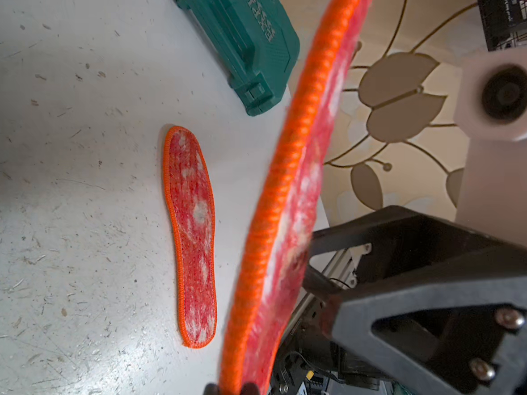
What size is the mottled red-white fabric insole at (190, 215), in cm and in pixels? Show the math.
Physical size ≈ 24.2 cm
Edges: (181, 127), (205, 345)
Apparent size = √((205 - 181)² + (345 - 127)²) = 219 px
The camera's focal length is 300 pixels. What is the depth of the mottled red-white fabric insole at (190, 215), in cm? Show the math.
Depth = focal length × physical size / apparent size = 300 × 24.2 / 219 = 33.2 cm
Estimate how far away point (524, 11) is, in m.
0.361
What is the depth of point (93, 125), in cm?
28.9
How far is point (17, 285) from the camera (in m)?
0.226
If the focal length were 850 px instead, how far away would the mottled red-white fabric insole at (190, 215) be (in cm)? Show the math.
Depth = focal length × physical size / apparent size = 850 × 24.2 / 219 = 93.9 cm
